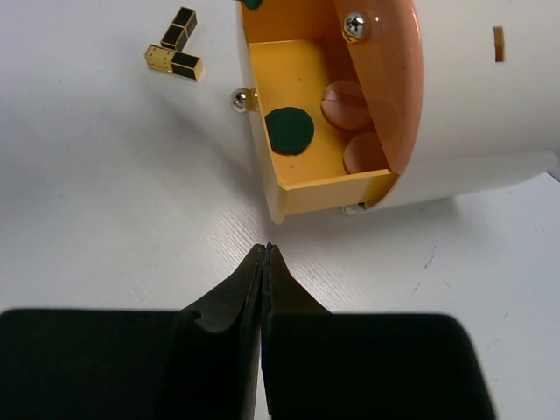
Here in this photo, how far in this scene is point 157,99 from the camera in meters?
0.468

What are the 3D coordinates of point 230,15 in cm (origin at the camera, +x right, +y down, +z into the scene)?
(-7.8, -31.2, 53.0)

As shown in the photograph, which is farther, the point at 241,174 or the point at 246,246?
the point at 241,174

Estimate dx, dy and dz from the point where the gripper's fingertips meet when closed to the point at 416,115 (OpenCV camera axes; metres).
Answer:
(0.095, -0.082, 0.074)

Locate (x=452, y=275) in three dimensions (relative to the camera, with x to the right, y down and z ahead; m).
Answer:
(0.210, 0.073, 0.415)

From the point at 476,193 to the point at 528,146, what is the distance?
0.202 meters

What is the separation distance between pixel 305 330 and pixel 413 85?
22.2 cm

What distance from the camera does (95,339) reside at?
0.105 ft

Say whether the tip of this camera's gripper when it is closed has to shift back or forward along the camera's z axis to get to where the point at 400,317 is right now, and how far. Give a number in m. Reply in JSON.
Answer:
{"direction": "back", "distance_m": 0.116}

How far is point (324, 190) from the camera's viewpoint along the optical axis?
268mm

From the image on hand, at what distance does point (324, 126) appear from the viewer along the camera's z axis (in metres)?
0.353

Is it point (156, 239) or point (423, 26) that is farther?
point (156, 239)

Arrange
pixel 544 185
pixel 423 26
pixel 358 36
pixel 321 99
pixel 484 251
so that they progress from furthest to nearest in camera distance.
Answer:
pixel 544 185 > pixel 484 251 > pixel 321 99 > pixel 358 36 > pixel 423 26

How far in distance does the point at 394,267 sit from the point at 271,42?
0.298 m

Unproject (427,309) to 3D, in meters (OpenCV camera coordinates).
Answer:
(0.172, 0.110, 0.399)

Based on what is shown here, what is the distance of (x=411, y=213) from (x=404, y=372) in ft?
1.436

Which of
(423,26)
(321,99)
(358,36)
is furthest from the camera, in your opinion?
(321,99)

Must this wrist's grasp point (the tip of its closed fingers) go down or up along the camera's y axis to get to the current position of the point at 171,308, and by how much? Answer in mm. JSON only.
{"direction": "down", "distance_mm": 86}

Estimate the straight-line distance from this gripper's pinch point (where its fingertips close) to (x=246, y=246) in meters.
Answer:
0.261

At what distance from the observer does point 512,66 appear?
223 millimetres

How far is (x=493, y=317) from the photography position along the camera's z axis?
402 millimetres

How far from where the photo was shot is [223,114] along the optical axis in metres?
0.467

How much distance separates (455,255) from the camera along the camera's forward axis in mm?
424

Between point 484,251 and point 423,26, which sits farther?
point 484,251

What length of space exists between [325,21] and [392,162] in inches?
8.12

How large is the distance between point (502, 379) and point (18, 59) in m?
0.739

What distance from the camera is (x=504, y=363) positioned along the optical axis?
385 mm
